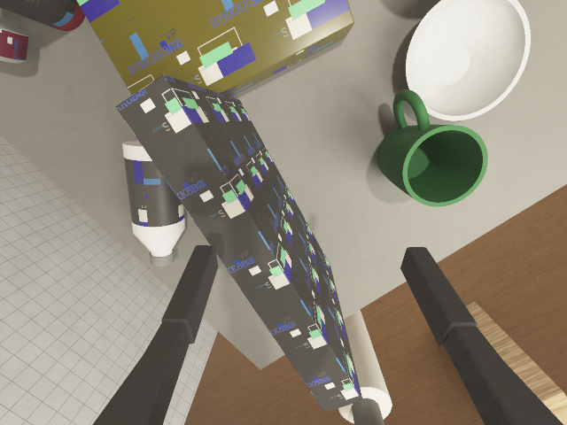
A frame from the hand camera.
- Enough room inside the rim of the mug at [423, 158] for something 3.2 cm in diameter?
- Yes
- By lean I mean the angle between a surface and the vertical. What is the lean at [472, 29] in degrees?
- 56 deg
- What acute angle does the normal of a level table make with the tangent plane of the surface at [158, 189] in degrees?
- 59 deg
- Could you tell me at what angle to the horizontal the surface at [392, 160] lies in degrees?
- 89 deg
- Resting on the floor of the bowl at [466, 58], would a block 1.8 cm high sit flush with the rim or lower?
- Yes
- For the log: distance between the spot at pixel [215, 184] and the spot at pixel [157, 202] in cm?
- 18.7 cm
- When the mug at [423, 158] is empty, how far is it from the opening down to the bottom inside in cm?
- 8.8 cm
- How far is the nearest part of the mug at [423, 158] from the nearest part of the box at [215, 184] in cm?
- 11.0 cm
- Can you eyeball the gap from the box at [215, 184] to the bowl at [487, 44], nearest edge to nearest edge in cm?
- 16.5 cm
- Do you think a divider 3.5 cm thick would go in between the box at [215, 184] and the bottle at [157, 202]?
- Yes
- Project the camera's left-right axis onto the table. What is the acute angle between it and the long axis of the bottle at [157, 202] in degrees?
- 86 deg
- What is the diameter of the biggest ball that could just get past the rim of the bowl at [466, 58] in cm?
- 10.9 cm
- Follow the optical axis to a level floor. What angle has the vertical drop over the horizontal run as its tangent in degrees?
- 71 deg
